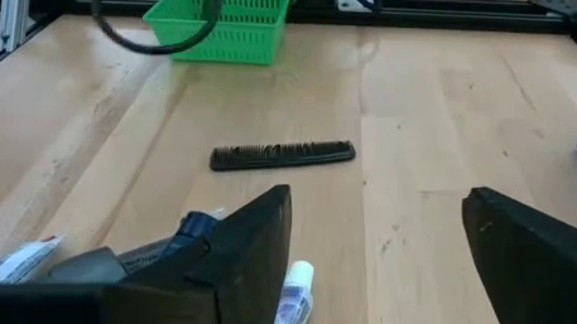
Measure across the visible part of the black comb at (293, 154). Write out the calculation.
Physical span: about 12.6 cm
Edges: (211, 159), (354, 151)
Span in the image = sqrt((354 - 211)^2 + (159 - 151)^2) = 143 px
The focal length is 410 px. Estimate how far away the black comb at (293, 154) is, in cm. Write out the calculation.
Distance = focal length * physical span / span in the image = 410 * 12.6 / 143 = 36.1 cm
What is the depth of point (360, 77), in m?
0.470
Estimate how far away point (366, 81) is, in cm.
46.3
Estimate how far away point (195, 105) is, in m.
0.420
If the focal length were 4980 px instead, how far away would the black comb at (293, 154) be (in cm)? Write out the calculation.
Distance = focal length * physical span / span in the image = 4980 * 12.6 / 143 = 438.8 cm
